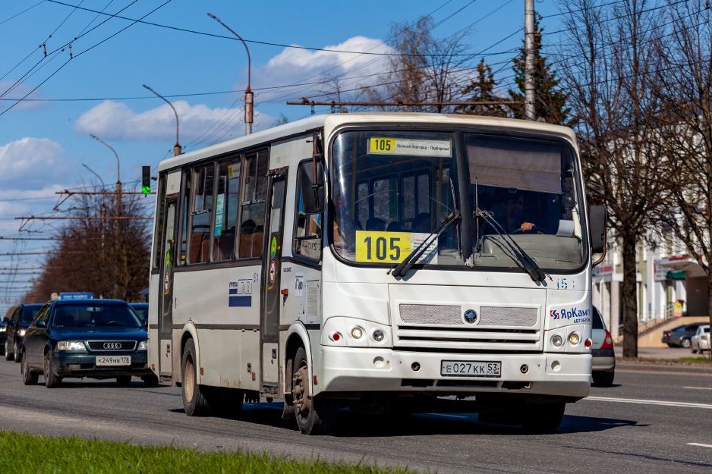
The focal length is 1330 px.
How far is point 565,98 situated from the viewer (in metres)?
39.4

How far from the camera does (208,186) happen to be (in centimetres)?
1641

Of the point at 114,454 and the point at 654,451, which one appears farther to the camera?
the point at 654,451

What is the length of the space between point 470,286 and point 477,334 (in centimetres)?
46

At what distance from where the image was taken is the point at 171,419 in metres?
15.8

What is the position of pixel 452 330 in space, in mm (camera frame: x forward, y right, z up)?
(12438, 899, -874)

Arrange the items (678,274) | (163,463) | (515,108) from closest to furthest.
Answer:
(163,463) → (515,108) → (678,274)

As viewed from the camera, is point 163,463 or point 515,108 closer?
point 163,463

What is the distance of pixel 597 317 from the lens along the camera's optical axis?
982 inches

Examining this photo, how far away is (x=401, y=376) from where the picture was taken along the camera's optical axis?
1225 centimetres

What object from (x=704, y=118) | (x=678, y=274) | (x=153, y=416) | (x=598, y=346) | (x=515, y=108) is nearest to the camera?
(x=153, y=416)

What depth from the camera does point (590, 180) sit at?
3876 centimetres

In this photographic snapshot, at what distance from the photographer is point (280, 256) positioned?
542 inches

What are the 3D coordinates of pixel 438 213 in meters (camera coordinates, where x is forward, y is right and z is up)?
(12.61, 0.78, 0.22)

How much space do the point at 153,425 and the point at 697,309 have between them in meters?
64.2

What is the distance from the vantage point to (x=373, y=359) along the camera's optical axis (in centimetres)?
1224

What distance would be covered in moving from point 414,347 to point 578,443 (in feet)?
5.70

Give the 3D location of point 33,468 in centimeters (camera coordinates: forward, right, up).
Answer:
(876, -212, -152)

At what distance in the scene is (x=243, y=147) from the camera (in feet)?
50.1

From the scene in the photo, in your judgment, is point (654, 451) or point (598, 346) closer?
point (654, 451)

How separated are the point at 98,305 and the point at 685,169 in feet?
58.3

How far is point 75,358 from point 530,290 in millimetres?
13422

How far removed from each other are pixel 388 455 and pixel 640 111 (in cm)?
2806
